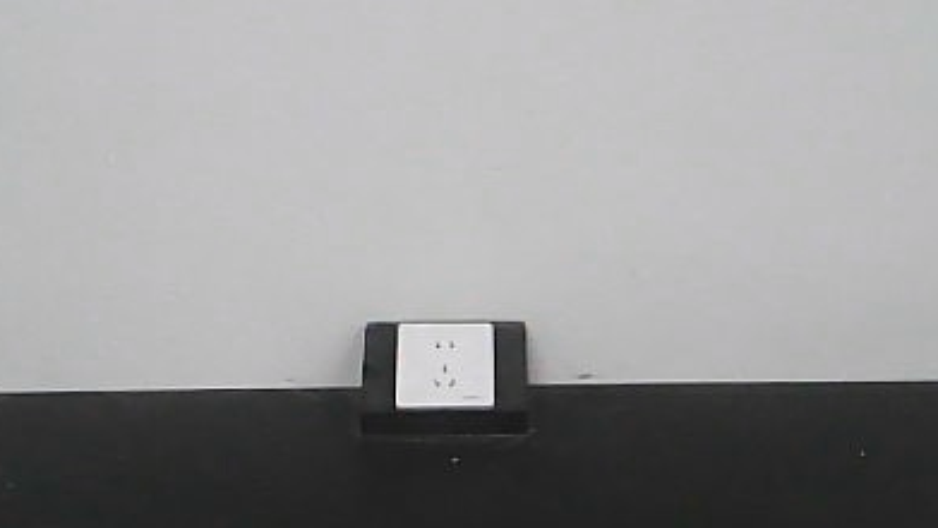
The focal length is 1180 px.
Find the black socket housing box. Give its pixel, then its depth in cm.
(452, 378), 103.6 cm
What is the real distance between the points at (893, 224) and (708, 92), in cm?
21.4
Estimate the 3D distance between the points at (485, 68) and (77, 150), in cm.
35.7
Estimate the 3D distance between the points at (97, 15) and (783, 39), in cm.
56.5
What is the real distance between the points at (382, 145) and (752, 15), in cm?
32.8
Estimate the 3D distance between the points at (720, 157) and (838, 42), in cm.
13.5
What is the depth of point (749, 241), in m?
1.056
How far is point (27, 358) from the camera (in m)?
1.094
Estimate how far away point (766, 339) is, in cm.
109.8
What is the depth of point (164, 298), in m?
1.062
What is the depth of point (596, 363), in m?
1.106
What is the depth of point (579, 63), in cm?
98.7
